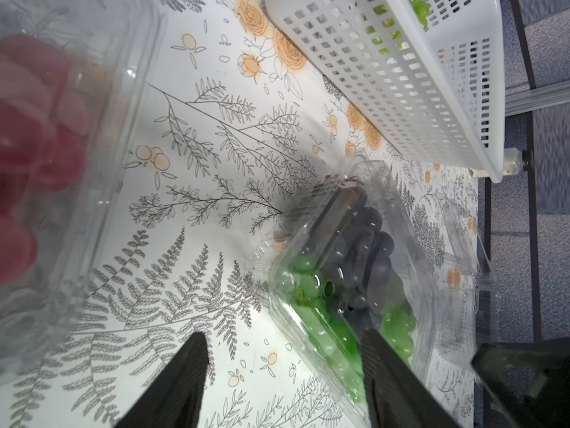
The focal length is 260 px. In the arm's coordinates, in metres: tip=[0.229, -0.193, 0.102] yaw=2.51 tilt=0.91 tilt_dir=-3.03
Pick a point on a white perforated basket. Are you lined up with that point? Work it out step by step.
White perforated basket: at (421, 81)
Going straight down, the gripper lands at: (281, 341)
Gap right in the picture ≈ 0.132 m
Gap up in the picture ≈ 0.134 m
Picture right, in the arm's axes = (cos(yaw), sin(yaw)) = (cos(2.51), sin(2.51)) = (-0.807, 0.590)
Picture up, in the arm's axes = (-sin(yaw), cos(yaw)) = (-0.590, -0.807)
Move = gap right × picture right + gap up × picture up = 0.132 × (-0.807, 0.590) + 0.134 × (-0.590, -0.807) = (-0.186, -0.030) m
New position = tip + move = (0.229, -0.193) + (-0.186, -0.030) = (0.043, -0.223) m
Distance to move = √((-0.186)² + (-0.030)²) = 0.188 m
Lined up (within 0.02 m)? 0.188 ≥ 0.02, so no
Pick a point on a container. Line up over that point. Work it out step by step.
Container: at (32, 40)
Going straight down, the gripper lands at: (281, 341)
Gap right in the picture ≈ -0.073 m
Gap up in the picture ≈ 0.108 m
Picture right, in the arm's axes = (cos(yaw), sin(yaw)) = (cos(2.51), sin(2.51)) = (-0.807, 0.590)
Picture up, in the arm's axes = (-sin(yaw), cos(yaw)) = (-0.590, -0.807)
Move = gap right × picture right + gap up × picture up = -0.073 × (-0.807, 0.590) + 0.108 × (-0.590, -0.807) = (-0.005, -0.130) m
New position = tip + move = (0.229, -0.193) + (-0.005, -0.130) = (0.224, -0.323) m
Distance to move = √((-0.005)² + (-0.130)²) = 0.130 m
Lined up already (within 0.02 m)? 0.130 ≥ 0.02, so no
